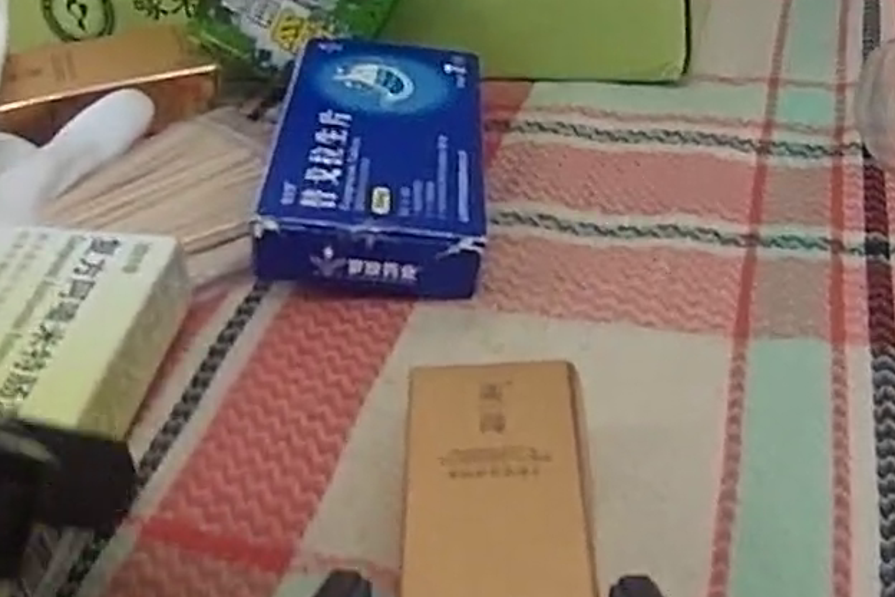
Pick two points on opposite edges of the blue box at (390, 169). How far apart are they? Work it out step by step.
True size ≈ 5.5 cm
Endpoints: (269, 155), (482, 181)
Size in pixels = √((482 − 269)² + (181 − 155)²) = 215 px
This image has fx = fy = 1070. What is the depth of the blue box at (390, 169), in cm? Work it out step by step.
Distance = focal length × true size / size in pixels = 1070 × 5.5 / 215 = 27.4 cm
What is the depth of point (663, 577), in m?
0.187
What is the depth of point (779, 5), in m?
0.383
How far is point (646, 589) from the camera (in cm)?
14.1
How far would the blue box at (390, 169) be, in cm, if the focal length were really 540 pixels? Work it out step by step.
Distance = focal length × true size / size in pixels = 540 × 5.5 / 215 = 13.8 cm
